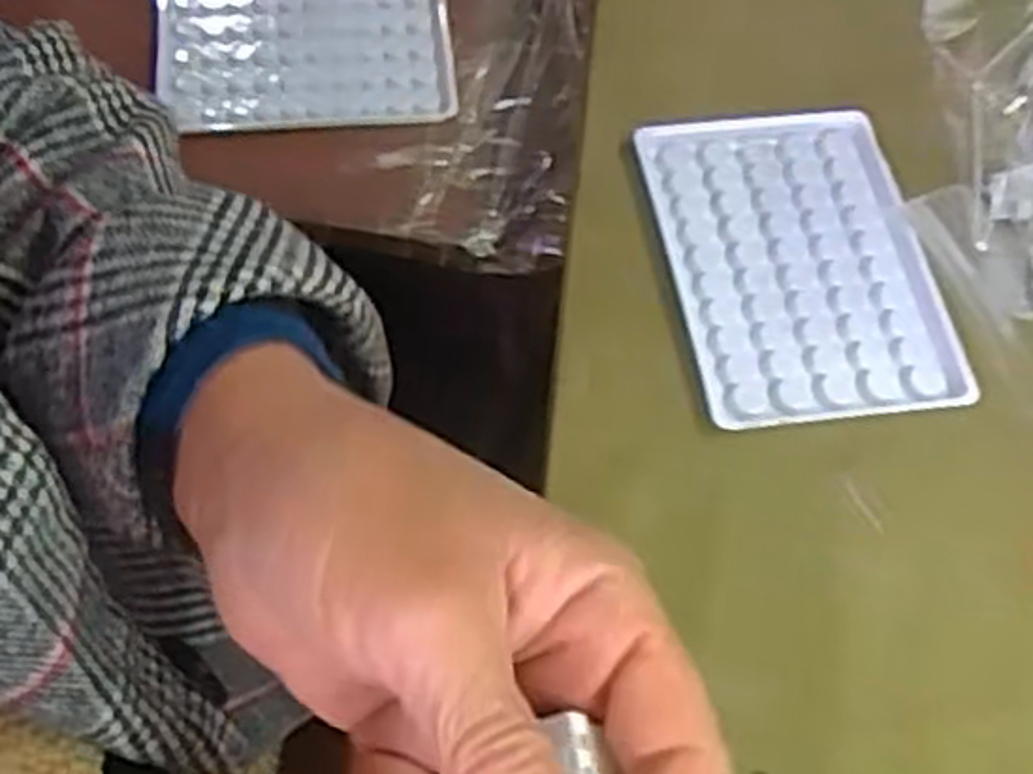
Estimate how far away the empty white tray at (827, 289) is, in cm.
45.7
